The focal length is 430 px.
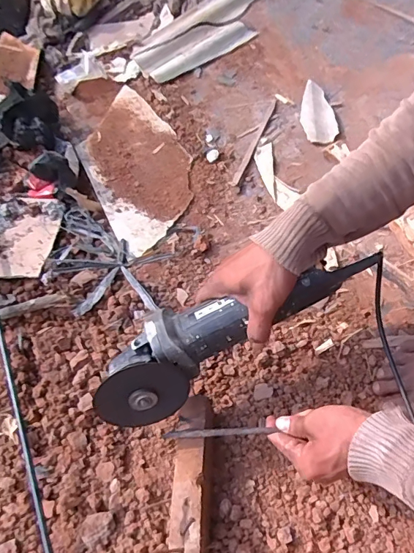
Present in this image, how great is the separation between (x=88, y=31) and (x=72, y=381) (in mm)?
813

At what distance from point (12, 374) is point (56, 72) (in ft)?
2.241

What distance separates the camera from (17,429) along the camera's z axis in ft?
1.844

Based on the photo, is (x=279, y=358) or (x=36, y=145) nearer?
(x=279, y=358)

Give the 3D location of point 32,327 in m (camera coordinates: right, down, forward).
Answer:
(-0.252, 0.077, 0.643)

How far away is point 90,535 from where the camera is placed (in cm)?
46.5

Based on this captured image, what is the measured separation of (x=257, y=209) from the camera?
2.416 feet

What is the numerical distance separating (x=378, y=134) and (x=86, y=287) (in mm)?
463

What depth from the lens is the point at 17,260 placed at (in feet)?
2.291

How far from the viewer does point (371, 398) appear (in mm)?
524

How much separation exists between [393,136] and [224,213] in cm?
36.4

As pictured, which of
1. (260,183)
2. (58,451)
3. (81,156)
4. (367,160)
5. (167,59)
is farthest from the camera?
(167,59)

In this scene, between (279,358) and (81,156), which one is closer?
(279,358)

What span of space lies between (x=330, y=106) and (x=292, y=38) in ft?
0.787

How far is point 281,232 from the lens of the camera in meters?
0.424

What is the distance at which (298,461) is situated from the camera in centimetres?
40.5

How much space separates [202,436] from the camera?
18.60 inches

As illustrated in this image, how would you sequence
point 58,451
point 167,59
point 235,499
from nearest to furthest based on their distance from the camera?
point 235,499
point 58,451
point 167,59

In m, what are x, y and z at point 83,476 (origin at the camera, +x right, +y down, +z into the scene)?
(-0.151, 0.245, 0.515)

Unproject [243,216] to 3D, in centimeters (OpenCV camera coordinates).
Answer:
(6.4, -9.7, 73.3)

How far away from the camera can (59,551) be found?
471 millimetres

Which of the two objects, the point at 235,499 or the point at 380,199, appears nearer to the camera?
the point at 380,199

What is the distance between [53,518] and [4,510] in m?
0.064
